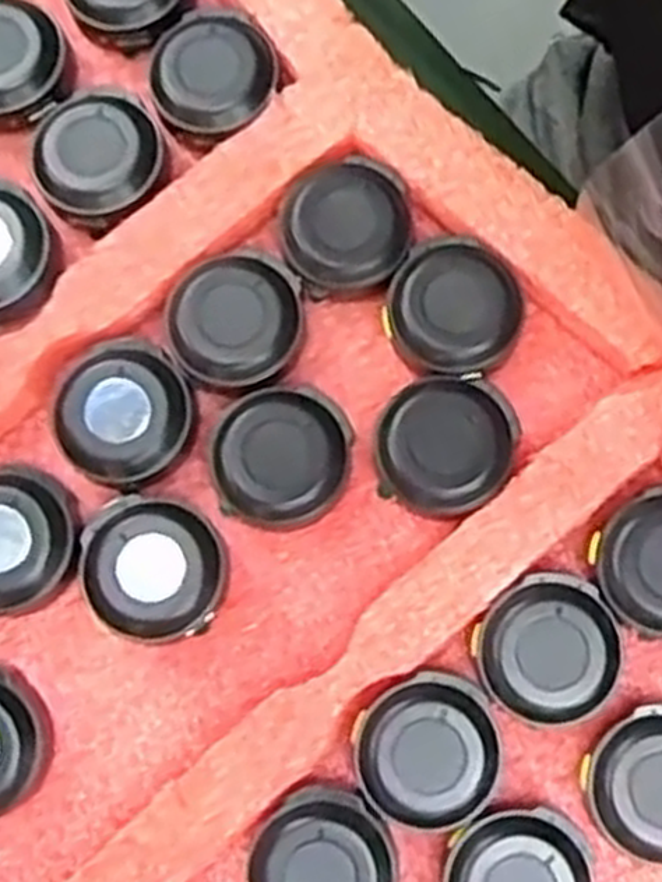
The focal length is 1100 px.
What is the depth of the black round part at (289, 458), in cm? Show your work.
Edges: (281, 386), (281, 530)
Actual size: about 3.1 cm
Apparent size = 530 - 386 = 144 px
Distance = focal length * actual size / apparent size = 1100 * 3.1 / 144 = 23.7 cm
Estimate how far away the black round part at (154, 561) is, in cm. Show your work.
Edges: (79, 569), (228, 569)
Actual size: about 3.1 cm
Apparent size = 228 - 79 = 149 px
Distance = focal length * actual size / apparent size = 1100 * 3.1 / 149 = 22.9 cm
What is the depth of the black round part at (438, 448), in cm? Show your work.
Edges: (375, 446), (517, 446)
Actual size: about 3.0 cm
Apparent size = 517 - 375 = 142 px
Distance = focal length * actual size / apparent size = 1100 * 3.0 / 142 = 23.2 cm
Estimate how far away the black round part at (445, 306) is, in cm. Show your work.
Edges: (384, 306), (524, 306)
Actual size: about 3.1 cm
Apparent size = 524 - 384 = 140 px
Distance = focal length * actual size / apparent size = 1100 * 3.1 / 140 = 24.4 cm
